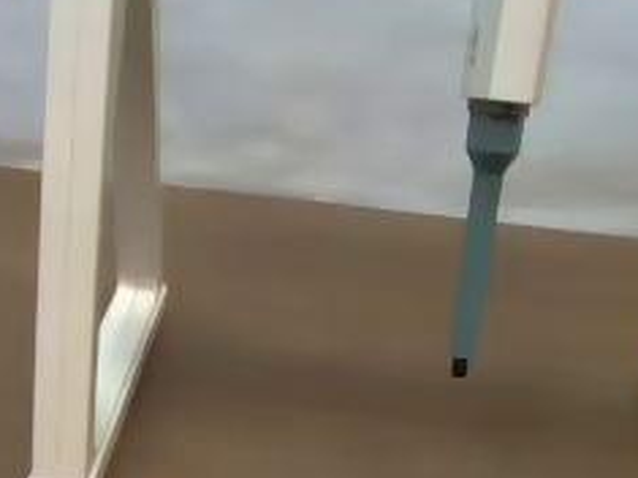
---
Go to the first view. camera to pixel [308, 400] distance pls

Pixel [308, 400] sits about 41.2 cm away.

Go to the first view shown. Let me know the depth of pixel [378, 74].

59.1 cm or so.

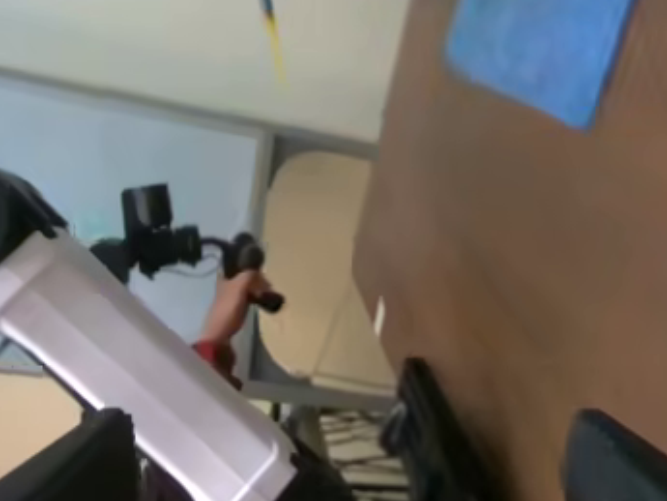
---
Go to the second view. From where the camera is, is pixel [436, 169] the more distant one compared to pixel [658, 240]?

yes

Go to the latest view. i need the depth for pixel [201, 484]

It's 37.1 cm away.

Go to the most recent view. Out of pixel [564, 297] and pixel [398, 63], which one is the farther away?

That's pixel [398, 63].

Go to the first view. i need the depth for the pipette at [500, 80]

It's 27.0 cm away.

